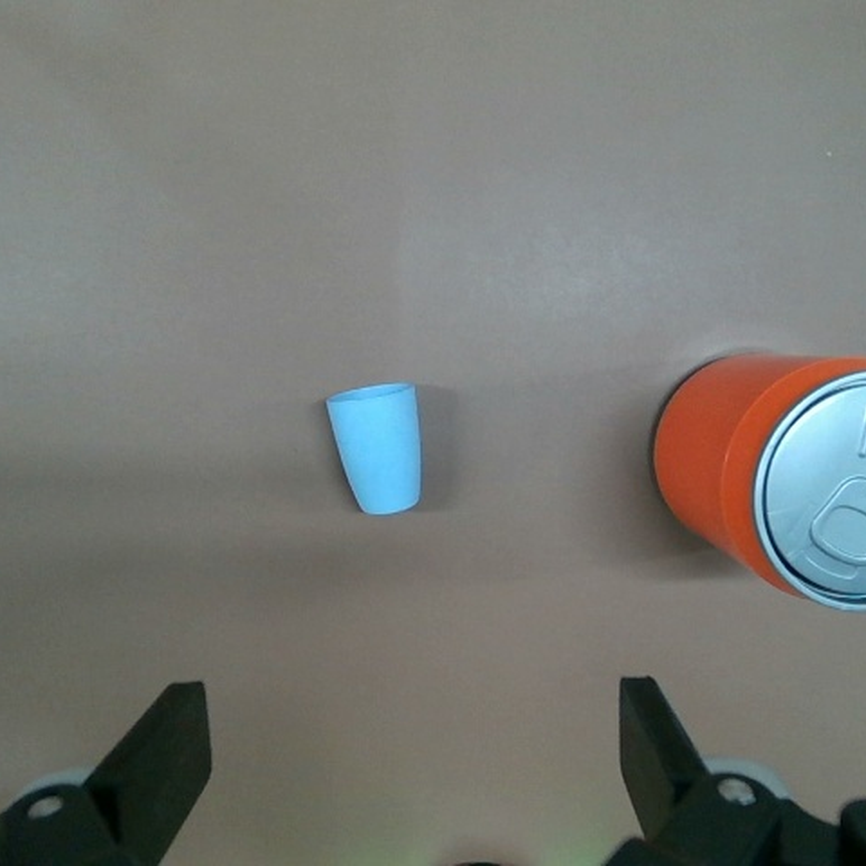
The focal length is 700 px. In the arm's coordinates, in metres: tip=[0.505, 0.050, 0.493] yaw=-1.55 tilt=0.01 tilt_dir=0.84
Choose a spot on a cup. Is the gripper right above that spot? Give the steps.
Cup: pixel (376, 451)
Where the gripper would land: (447, 441)
Offset right in the image ≈ -0.060 m
Offset up in the image ≈ -0.002 m
Image right, in the arm's axes = (cos(yaw), sin(yaw)) = (cos(-1.55), sin(-1.55)) = (0.021, -1.000)
Image up, in the arm's axes = (-sin(yaw), cos(yaw)) = (1.000, 0.021)
Move = offset right × image right + offset up × image up = -0.060 × (0.021, -1.000) + (-0.002) × (1.000, 0.021) = (-0.003, 0.060) m
Target = tip + move = (0.505, 0.050) + (-0.003, 0.060) = (0.502, 0.110) m
Length of the move = √((-0.003)² + 0.060²) = 0.060 m
Lined up (within 0.02 m)? 0.060 ≥ 0.02, so no
